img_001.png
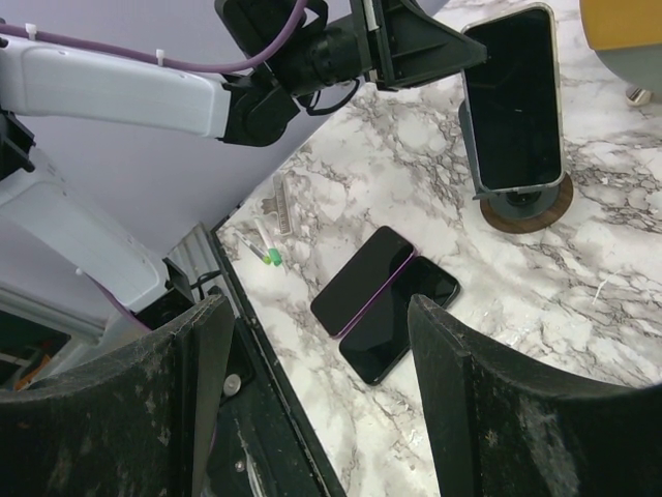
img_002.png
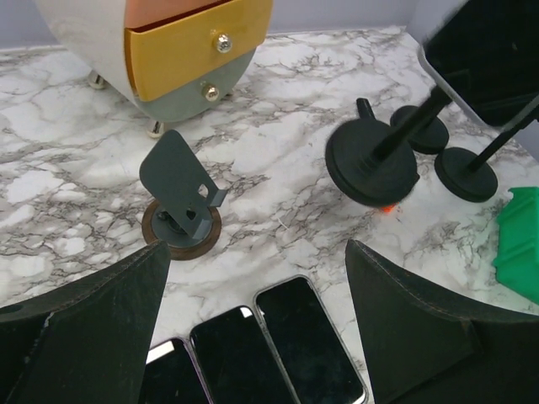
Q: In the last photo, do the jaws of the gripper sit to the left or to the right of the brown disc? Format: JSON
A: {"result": "right"}
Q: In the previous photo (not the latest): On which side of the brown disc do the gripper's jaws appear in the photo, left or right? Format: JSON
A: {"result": "left"}
